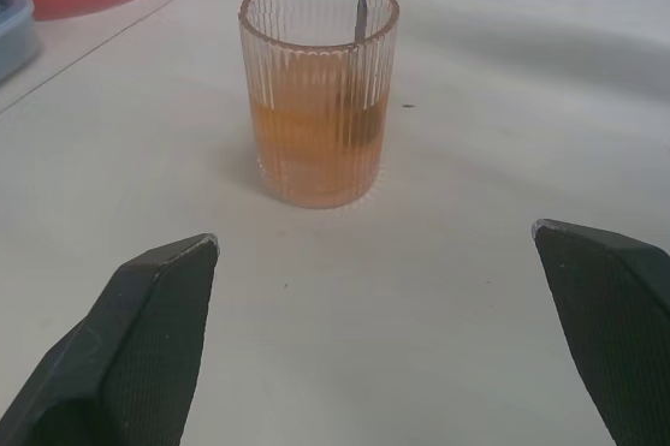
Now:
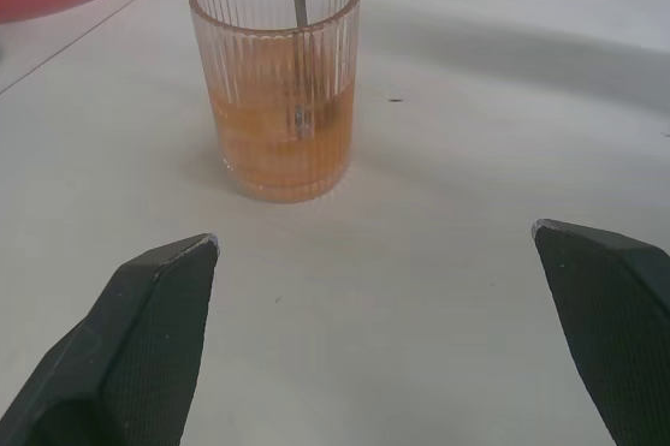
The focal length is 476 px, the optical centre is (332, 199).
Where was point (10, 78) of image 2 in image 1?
[52, 75]
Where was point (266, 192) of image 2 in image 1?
[298, 197]
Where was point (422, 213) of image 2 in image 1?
[445, 223]
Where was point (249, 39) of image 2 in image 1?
[297, 54]
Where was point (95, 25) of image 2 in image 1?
[132, 26]
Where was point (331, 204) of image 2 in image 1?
[358, 211]
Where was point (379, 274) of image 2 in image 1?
[403, 280]
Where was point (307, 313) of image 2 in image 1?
[335, 313]
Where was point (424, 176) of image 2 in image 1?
[447, 187]
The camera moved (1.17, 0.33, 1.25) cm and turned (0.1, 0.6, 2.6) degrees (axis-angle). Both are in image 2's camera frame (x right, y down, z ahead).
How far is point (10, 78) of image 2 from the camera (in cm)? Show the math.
In image 1: (52, 75)
Lens distortion: small
Corrected for the turn = (52, 75) rotated by (-0.1, -0.6, -2.6) degrees = (40, 88)
Parallax in x = 40 − 10 = 30 px
Pixels from centre = 40 − 332 = -292 px
Depth = (focal length × move right − pixels from centre × move ahead) / parallax = (476 × 1.17 − (-292) × 1.25) / 30 = (556.92 − (-365)) / 30 = 921.92 / 30 = 30.7 cm
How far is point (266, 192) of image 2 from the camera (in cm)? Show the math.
In image 1: (298, 197)
Lens distortion: small
Corrected for the turn = (298, 197) rotated by (-0.1, -0.6, -2.6) degrees = (293, 199)
Parallax in x = 293 − 266 = 27 px
Pixels from centre = 293 − 332 = -39 px
Depth = (focal length × move right − pixels from centre × move ahead) / parallax = (476 × 1.17 − (-39) × 1.25) / 27 = (556.92 − (-48.75)) / 27 = 605.67 / 27 = 22.4 cm
